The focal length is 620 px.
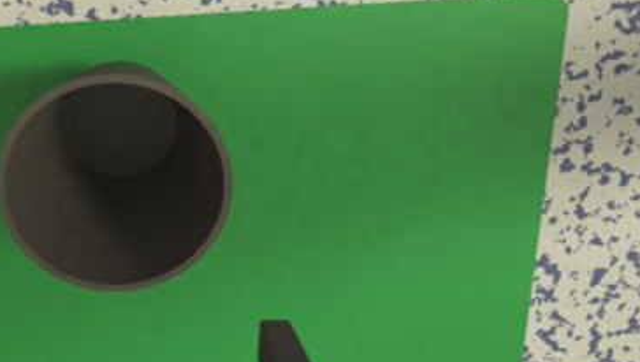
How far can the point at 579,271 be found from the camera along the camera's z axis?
37.8cm

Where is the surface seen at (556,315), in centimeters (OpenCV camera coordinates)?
(11.6, 6.8, 38.7)

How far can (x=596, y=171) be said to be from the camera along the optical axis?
0.36 meters

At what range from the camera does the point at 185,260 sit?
9.02 inches

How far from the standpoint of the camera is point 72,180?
0.852 feet

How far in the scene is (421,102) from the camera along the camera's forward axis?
314mm

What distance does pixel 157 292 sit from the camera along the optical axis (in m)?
0.32

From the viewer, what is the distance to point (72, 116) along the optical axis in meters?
0.27

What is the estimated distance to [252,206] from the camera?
31.3 cm

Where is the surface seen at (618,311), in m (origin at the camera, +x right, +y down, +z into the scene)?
(0.148, 0.066, 0.395)
